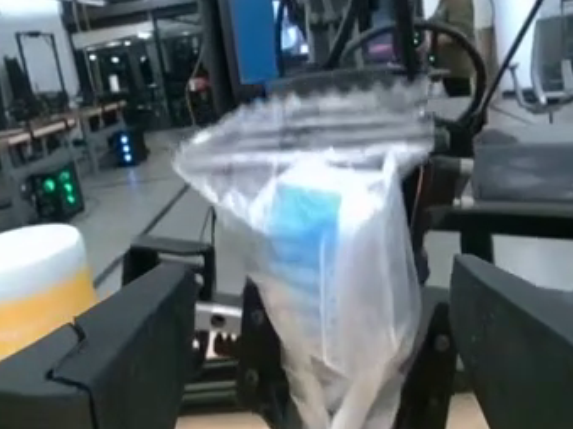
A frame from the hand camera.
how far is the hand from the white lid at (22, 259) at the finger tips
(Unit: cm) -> 36.2
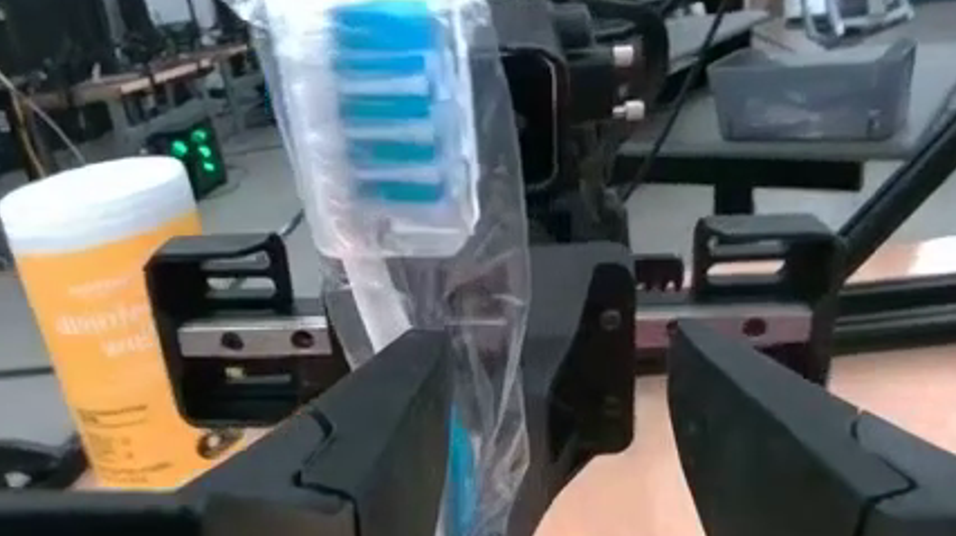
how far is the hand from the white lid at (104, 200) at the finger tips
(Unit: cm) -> 37.8
